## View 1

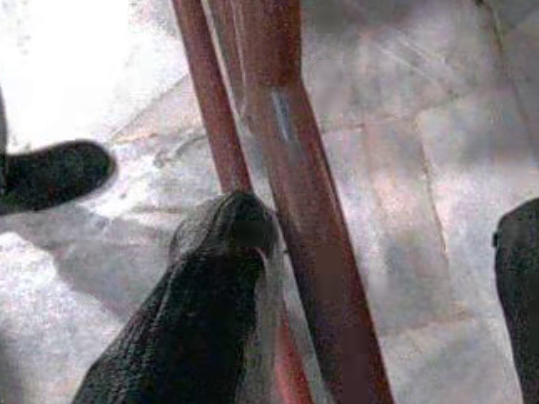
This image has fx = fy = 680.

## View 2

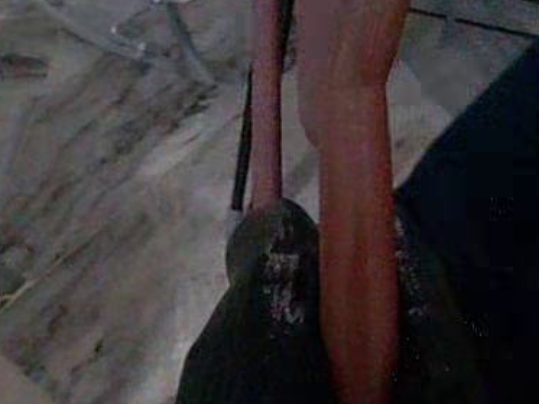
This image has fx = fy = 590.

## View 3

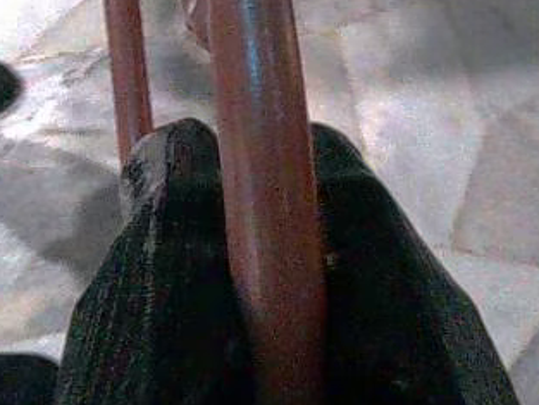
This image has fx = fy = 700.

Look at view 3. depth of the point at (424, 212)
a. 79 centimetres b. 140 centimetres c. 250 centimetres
a
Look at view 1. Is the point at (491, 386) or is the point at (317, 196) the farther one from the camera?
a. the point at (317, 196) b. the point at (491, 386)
b
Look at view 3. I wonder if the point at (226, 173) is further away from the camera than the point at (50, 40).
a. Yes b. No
b
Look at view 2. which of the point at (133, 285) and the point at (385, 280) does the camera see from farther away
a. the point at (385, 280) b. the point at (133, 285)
b
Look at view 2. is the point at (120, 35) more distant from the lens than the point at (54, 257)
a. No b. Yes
b
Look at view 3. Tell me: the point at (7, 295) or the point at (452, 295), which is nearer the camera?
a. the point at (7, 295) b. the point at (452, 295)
b
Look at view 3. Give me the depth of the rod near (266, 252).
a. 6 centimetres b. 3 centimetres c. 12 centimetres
a
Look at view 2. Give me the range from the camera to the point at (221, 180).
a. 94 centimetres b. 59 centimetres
a
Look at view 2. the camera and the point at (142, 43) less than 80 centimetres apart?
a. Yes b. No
b
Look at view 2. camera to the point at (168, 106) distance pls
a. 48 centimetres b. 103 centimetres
b
